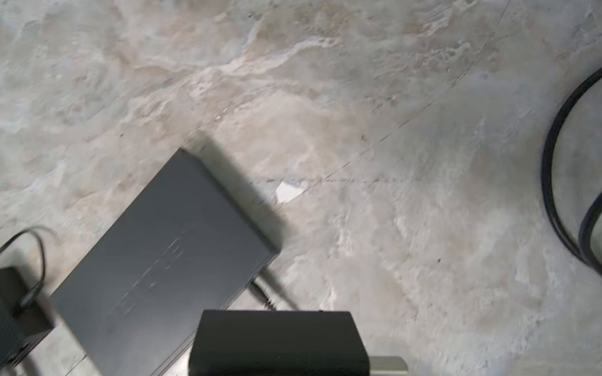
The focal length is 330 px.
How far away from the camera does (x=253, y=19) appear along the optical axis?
271mm

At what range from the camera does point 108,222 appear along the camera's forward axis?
10.70 inches

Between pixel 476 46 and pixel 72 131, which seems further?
pixel 72 131

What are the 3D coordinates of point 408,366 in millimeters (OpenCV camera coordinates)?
(74, 117, 229)

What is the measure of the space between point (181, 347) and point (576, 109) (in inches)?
12.11

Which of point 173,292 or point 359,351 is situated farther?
point 173,292

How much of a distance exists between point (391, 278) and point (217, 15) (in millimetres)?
234

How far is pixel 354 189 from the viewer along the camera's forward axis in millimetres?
248

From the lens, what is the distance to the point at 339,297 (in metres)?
0.241

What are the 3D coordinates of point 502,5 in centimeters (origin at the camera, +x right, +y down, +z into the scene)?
(13.6, -11.6, 24.7)

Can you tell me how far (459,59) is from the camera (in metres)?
0.247

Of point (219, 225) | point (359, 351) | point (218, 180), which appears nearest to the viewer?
point (359, 351)

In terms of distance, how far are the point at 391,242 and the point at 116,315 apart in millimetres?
211

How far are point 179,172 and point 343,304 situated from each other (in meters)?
0.150

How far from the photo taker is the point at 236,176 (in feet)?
0.854

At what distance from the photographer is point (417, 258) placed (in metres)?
0.237

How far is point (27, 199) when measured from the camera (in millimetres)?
284

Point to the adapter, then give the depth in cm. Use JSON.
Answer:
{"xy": [277, 359], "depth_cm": 8.6}
